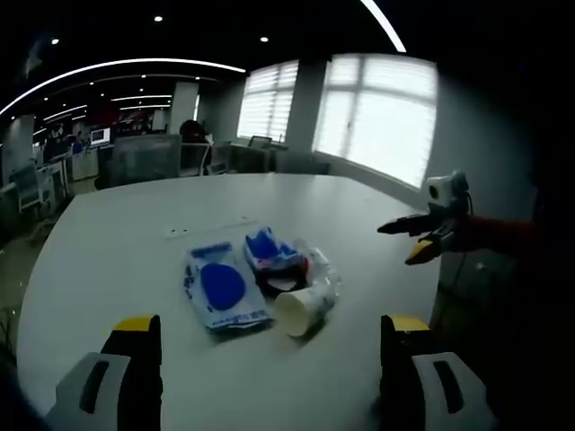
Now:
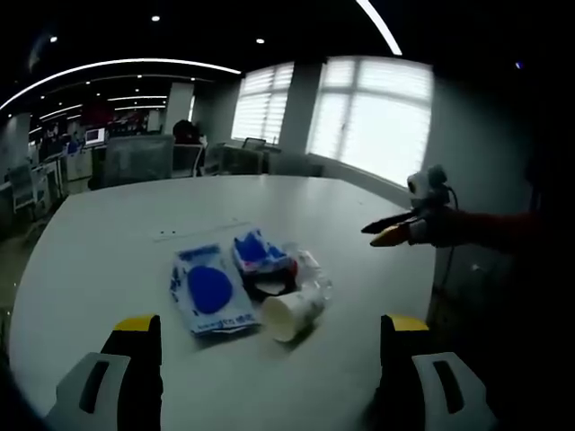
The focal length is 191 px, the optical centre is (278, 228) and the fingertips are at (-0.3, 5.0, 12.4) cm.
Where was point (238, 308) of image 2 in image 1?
[251, 304]
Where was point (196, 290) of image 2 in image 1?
[209, 287]
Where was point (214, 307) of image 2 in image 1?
[228, 303]
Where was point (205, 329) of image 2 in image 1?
[220, 325]
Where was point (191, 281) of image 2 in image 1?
[204, 278]
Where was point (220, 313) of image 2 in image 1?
[234, 309]
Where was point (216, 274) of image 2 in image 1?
[228, 271]
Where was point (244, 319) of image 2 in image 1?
[258, 315]
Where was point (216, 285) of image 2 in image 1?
[229, 281]
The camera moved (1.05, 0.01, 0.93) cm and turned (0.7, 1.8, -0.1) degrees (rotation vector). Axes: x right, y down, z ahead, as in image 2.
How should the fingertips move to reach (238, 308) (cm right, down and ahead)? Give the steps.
Same point in image 1: (251, 304)
Lens distortion: small
With the camera's turn undone = (251, 304) rotated by (-0.7, -1.8, 0.1) degrees = (245, 307)
Parallax in x = 245 − 238 = 7 px, too small to triangulate
Depth ≈ 28.8 cm
Right of the camera ≈ -6.6 cm
Down from the camera ≈ 13.0 cm
Offset = (right, down, depth) − fingertips = (-6.6, 13.0, 28.8) − (-0.3, 5.0, 12.4) = (-6.3, 8.0, 16.4) cm
Would closing now pinch that exact spot? no
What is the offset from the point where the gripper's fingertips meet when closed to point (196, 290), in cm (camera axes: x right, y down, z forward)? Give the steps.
Same point in image 1: (209, 287)
Lens distortion: small
With the camera's turn undone = (209, 287) rotated by (-0.7, -1.8, 0.1) degrees = (202, 290)
Parallax in x = 202 − 196 = 6 px, too small to triangulate
Depth ≈ 30.0 cm
Right of the camera ≈ -14.4 cm
Down from the camera ≈ 10.8 cm
Offset = (right, down, depth) − fingertips = (-14.4, 10.8, 30.0) − (-0.3, 5.0, 12.4) = (-14.1, 5.8, 17.6) cm
Would closing now pinch that exact spot? no
